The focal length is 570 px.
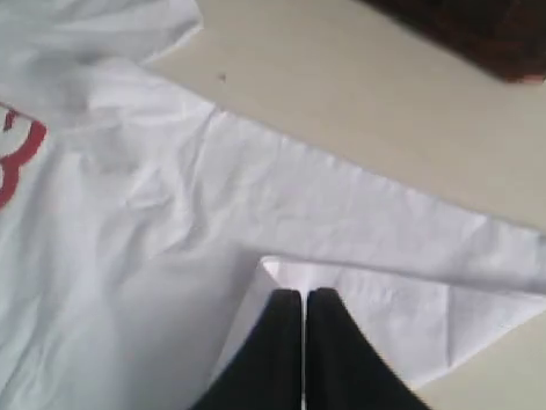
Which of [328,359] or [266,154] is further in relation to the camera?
[266,154]

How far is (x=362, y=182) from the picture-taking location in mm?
426

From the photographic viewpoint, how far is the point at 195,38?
472 millimetres

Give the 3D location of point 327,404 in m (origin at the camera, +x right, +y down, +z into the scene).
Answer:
(0.007, 0.027, 0.078)

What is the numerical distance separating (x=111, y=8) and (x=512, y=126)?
0.343m

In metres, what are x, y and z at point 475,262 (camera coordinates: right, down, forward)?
(0.144, 0.041, 0.404)

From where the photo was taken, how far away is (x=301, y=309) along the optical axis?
0.107 m

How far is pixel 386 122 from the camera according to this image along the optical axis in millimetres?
445

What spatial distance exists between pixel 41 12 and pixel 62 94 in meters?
0.084

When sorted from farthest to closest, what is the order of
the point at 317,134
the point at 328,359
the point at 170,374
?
1. the point at 317,134
2. the point at 170,374
3. the point at 328,359

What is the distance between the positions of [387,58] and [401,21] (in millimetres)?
40

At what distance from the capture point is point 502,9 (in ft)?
1.333

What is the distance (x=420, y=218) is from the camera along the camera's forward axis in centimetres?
41.6

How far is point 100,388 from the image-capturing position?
38.0 cm

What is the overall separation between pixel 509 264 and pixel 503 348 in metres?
0.058

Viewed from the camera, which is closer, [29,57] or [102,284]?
[102,284]

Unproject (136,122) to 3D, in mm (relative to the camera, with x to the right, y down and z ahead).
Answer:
(-105, -64, 442)

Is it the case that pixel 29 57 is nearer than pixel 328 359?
No

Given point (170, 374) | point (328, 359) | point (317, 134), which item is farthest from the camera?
point (317, 134)

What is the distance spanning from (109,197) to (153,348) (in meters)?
0.112

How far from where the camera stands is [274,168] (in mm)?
429

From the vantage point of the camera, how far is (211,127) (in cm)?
44.1

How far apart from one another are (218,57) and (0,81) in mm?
167
